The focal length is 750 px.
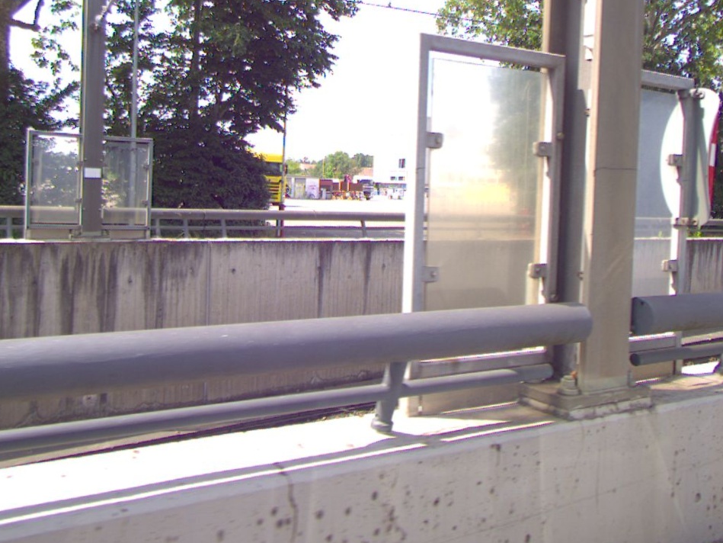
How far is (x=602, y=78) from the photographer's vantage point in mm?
2754

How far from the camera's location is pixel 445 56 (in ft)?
8.57

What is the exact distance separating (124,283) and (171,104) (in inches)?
529

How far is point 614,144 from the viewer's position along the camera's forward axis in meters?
2.83

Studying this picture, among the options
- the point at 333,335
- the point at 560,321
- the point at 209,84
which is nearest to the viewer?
the point at 560,321

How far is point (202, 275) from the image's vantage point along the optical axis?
10228mm

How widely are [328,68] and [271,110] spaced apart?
2.59m

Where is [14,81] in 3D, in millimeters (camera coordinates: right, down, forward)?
(-8834, -4632, 18351)

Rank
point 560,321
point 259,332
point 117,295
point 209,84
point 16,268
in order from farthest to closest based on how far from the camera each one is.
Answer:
point 209,84 > point 259,332 > point 117,295 > point 16,268 > point 560,321

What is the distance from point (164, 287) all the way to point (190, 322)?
0.60 meters

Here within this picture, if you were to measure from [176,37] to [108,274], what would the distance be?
1261 centimetres

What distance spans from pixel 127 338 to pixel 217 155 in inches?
512

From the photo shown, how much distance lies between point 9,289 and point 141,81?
12.7 metres

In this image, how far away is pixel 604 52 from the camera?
8.98ft

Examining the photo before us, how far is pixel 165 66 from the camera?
20.4 meters

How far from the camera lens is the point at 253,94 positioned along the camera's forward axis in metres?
23.0

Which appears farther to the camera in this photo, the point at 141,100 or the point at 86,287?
the point at 141,100

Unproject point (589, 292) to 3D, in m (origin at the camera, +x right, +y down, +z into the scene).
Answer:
(0.83, 0.07, 2.81)

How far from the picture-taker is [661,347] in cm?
347

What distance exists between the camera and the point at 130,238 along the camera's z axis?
31.3ft

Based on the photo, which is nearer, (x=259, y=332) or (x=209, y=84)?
(x=259, y=332)

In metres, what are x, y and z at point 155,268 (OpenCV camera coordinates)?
(-2.73, -0.03, 9.81)

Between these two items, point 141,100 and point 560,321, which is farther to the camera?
point 141,100
